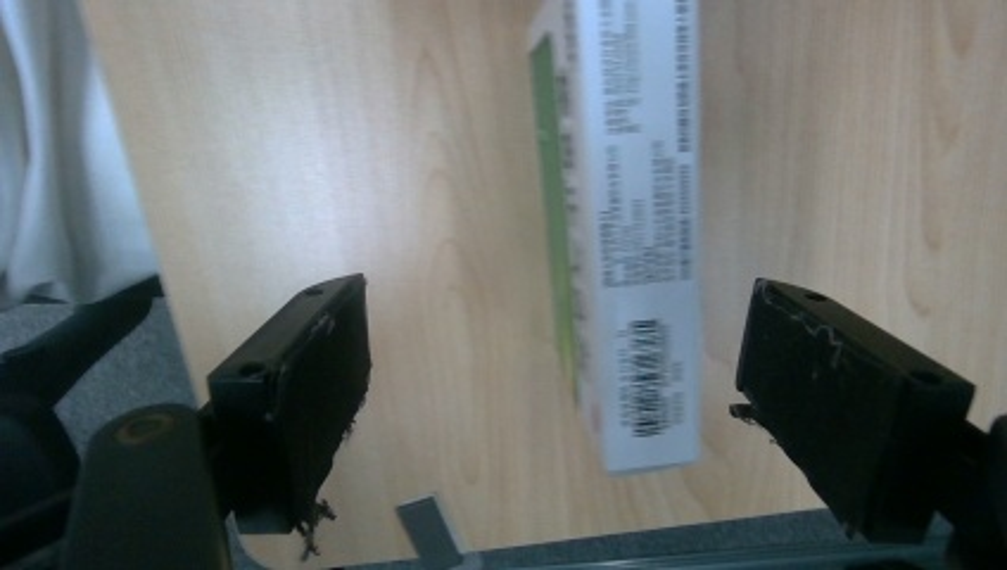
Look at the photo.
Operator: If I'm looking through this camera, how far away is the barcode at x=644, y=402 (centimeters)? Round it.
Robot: Looks like 15 centimeters.
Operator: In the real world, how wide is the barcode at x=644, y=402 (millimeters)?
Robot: Probably around 11 millimeters.
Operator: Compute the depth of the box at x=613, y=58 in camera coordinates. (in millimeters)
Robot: About 121 millimeters.
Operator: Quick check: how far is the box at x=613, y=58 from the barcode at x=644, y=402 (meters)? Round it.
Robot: It comes to 0.09 meters.
